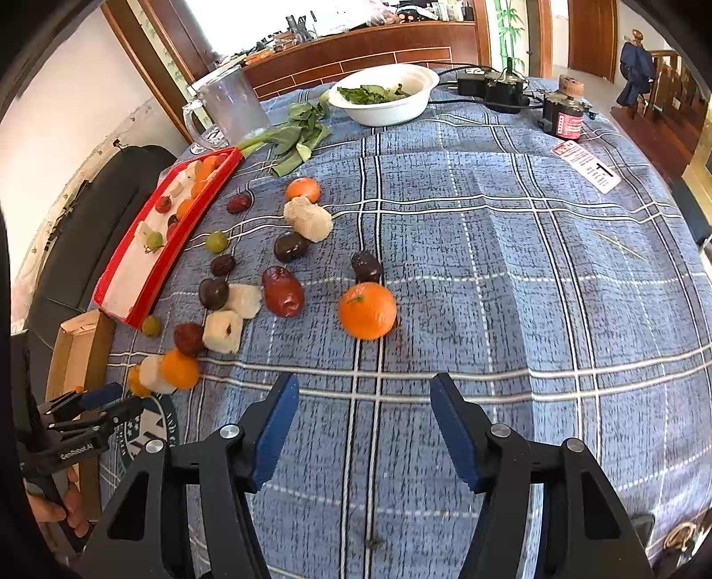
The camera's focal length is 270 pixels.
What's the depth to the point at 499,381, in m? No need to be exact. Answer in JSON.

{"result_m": 0.15}

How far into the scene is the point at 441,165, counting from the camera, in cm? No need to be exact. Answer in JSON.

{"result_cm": 24}

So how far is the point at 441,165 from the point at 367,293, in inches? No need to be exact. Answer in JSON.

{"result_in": 7}

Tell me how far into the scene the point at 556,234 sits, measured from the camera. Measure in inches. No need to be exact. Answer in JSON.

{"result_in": 7}

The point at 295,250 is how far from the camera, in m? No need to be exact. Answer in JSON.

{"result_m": 0.22}

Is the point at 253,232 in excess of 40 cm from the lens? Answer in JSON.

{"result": false}

